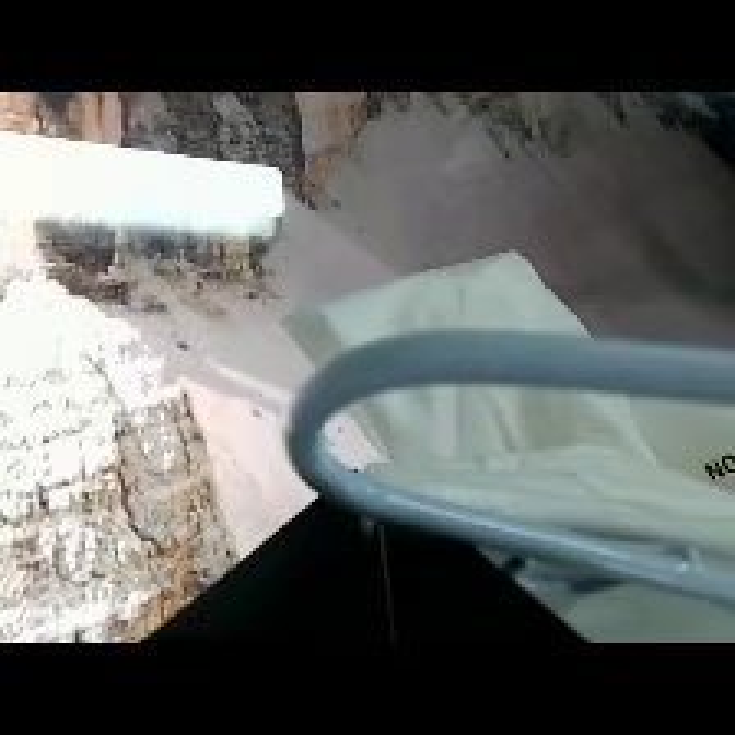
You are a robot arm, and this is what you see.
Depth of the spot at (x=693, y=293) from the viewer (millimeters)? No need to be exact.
720 mm
